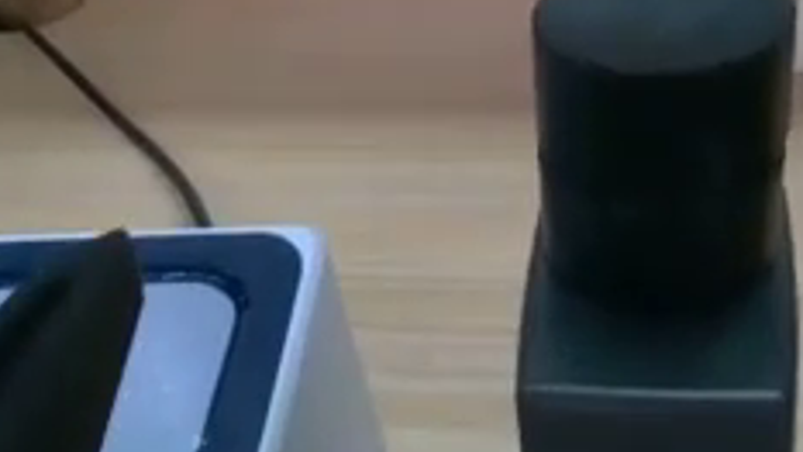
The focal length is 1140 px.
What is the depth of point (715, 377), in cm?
13.5
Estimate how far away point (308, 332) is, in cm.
21.0
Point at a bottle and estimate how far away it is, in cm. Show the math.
Position in the image: (656, 367)
Opposite edges: (518, 370), (794, 370)
Span in pixels = 794 - 518 = 276 px
Actual span: about 3.3 cm
Distance from the camera = focal length * actual span / span in pixels = 1140 * 3.3 / 276 = 13.6 cm
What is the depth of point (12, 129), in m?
0.419
